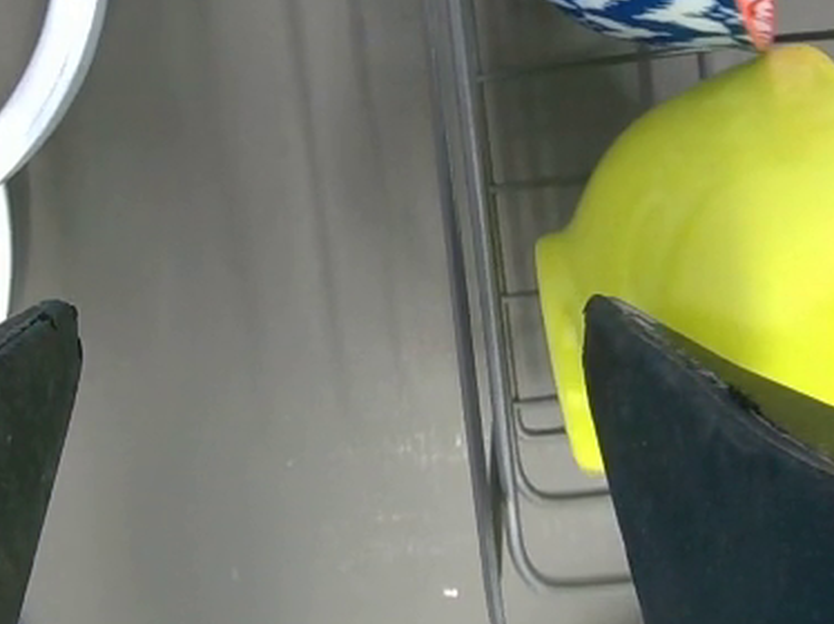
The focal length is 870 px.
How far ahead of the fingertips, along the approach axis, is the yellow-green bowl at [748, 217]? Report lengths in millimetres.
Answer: Roughly 12 millimetres.
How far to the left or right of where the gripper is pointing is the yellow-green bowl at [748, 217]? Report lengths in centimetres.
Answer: Around 7.1 centimetres to the right.
